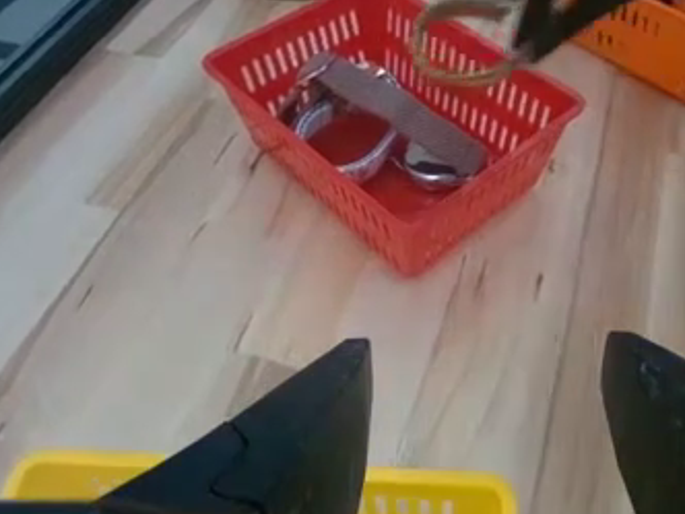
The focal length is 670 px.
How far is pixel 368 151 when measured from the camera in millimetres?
358

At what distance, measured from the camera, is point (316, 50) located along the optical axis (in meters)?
0.369

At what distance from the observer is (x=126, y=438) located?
282 millimetres

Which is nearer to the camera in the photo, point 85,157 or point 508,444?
point 508,444

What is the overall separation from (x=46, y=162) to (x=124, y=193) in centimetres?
5.6

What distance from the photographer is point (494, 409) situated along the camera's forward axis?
0.268 metres

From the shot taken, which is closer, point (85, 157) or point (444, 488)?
point (444, 488)

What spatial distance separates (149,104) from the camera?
16.17 inches

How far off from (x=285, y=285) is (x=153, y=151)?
12.5 cm

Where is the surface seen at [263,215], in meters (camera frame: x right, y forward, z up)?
(-0.039, 0.347, 0.021)

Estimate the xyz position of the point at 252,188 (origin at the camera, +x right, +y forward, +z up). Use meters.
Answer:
(-0.046, 0.360, 0.036)

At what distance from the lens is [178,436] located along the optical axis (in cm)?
28.0

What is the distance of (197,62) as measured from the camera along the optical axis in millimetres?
433

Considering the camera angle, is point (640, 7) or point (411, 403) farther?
point (640, 7)

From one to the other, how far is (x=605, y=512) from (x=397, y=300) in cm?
12.5

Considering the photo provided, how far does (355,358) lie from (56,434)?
0.232 meters

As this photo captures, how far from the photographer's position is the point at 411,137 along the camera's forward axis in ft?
1.070

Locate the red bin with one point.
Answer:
(386,118)
